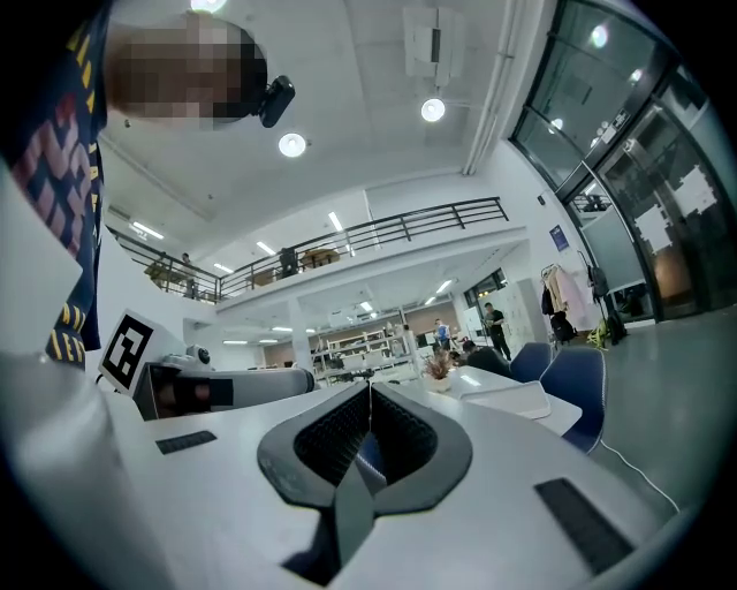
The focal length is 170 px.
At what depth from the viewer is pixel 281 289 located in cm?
344.7

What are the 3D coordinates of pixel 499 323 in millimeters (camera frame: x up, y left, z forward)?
(-538, -2926, 3435)

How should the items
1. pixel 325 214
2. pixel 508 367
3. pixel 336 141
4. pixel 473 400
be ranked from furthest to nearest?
pixel 325 214 → pixel 336 141 → pixel 508 367 → pixel 473 400

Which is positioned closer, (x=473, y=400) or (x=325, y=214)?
(x=473, y=400)

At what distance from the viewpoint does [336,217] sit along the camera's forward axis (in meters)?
5.560

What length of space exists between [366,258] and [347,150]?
119.19 inches

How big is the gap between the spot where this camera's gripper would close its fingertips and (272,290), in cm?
391.9

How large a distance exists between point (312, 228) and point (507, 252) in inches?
239.97

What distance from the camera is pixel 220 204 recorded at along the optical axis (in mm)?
3865

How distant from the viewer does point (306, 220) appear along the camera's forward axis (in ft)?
17.751

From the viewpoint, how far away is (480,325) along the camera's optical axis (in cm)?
547.9

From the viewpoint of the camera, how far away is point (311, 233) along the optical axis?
6030 mm

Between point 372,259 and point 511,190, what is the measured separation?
143.18 inches

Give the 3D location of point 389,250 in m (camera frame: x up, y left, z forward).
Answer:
(0.923, -0.367, 3.218)

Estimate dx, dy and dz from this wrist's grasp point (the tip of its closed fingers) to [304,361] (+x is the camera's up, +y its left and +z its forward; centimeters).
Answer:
(-111.6, 123.8, 299.1)

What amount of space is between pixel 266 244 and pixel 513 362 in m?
7.404

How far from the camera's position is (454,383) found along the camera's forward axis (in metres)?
1.039

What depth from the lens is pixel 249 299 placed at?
349.8 cm

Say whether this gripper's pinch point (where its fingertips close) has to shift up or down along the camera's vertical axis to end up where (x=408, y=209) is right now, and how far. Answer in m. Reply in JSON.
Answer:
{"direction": "up", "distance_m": 2.178}

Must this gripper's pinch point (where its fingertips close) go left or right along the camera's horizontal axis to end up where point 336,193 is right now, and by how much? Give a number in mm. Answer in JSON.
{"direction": "left", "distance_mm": 822}

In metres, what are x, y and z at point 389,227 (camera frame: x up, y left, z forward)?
(1.585, -0.428, 3.674)

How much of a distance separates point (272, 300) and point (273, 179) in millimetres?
3317

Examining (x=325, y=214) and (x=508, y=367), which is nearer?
(x=508, y=367)

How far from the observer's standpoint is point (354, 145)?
11.447ft

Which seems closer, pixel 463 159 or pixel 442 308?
pixel 463 159

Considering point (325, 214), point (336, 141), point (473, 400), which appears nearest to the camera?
point (473, 400)

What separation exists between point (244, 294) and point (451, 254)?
4551mm
